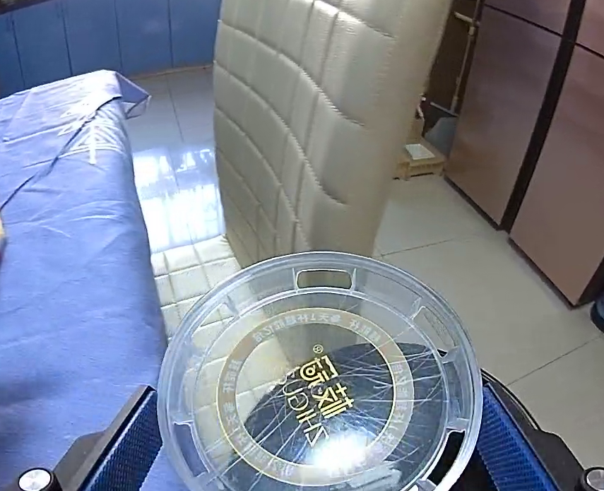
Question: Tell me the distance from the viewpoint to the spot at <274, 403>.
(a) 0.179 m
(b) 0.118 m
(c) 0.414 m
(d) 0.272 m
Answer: b

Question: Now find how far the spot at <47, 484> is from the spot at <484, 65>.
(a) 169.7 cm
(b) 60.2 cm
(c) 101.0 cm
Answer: a

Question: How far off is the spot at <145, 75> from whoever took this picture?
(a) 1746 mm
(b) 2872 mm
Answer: b

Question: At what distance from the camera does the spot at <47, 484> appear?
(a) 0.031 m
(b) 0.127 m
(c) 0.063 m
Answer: c

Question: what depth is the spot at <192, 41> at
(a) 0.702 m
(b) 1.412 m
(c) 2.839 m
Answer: c

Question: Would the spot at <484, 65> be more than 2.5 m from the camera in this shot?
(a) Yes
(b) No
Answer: b

